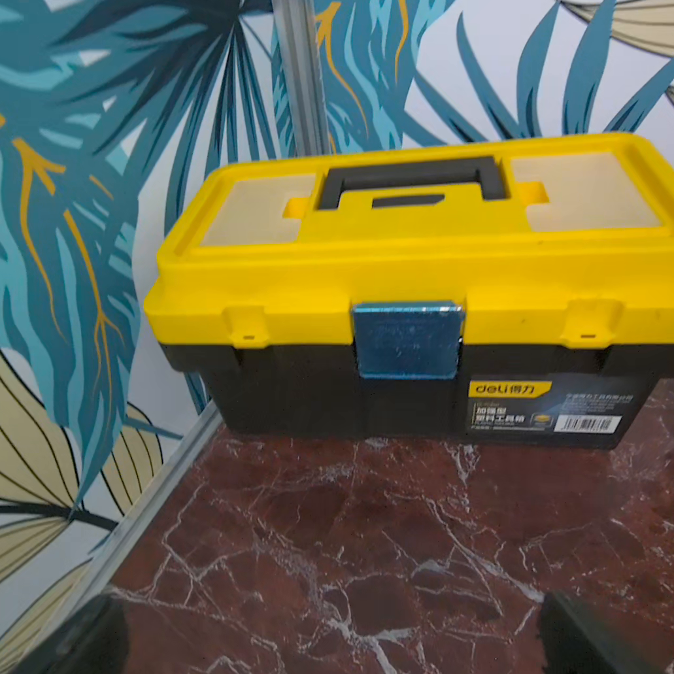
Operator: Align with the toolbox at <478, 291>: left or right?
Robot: That's right.
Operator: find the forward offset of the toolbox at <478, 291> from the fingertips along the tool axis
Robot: 0.182 m from the fingertips.
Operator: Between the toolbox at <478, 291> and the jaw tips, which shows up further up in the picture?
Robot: The toolbox at <478, 291> is further up in the picture.
